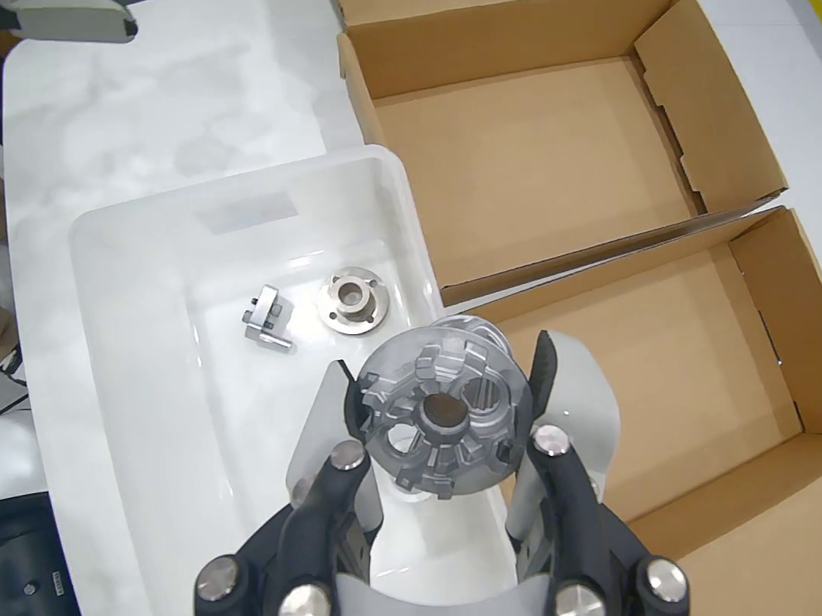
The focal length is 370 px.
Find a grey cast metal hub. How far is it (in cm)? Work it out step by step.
Location: (445, 391)
Edges: (417, 328), (473, 492)
Size in pixels = √((473 − 417)² + (492 − 328)²) = 173 px
True size ≈ 5.6 cm
Depth = focal length × true size ÷ size in pixels = 370 × 5.6 ÷ 173 = 12.0 cm
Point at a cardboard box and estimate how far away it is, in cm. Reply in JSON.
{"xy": [561, 107], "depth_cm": 34.8}
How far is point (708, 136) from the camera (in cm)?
31.6
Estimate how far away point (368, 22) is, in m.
0.263
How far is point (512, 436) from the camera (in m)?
0.116
